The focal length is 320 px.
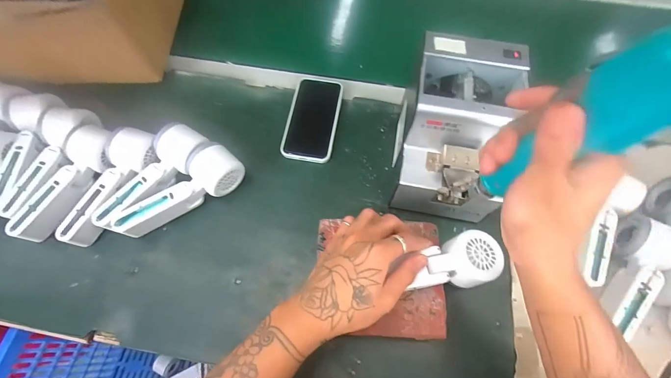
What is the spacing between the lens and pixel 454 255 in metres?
0.360

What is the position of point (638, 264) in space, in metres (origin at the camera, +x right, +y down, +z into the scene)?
(0.360, 0.090, 0.384)

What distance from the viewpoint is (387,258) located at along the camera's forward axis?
30.8 cm

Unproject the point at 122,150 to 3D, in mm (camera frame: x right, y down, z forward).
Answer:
(-287, -52, 435)

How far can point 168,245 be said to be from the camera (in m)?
0.429

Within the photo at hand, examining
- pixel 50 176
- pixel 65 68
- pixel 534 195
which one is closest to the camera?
pixel 534 195

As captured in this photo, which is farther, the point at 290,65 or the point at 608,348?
the point at 290,65

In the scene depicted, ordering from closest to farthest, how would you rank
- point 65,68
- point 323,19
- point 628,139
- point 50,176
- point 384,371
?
point 628,139 < point 384,371 < point 50,176 < point 65,68 < point 323,19

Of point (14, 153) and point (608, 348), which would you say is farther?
point (14, 153)

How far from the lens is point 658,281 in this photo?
367mm

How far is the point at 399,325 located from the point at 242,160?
305 mm

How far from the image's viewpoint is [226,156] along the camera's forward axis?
1.398 feet

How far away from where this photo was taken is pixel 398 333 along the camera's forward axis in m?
0.348

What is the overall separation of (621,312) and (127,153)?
630 mm

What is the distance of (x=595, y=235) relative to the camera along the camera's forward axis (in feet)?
1.285

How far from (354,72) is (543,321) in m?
1.131

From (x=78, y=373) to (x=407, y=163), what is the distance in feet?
3.440

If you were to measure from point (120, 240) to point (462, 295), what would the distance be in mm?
445

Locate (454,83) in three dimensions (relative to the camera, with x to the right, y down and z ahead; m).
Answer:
(0.153, -0.136, 0.415)

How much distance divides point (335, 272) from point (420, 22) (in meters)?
1.068

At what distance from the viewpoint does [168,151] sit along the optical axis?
0.440m

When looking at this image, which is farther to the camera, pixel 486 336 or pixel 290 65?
pixel 290 65

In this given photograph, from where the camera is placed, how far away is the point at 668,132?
0.499 metres
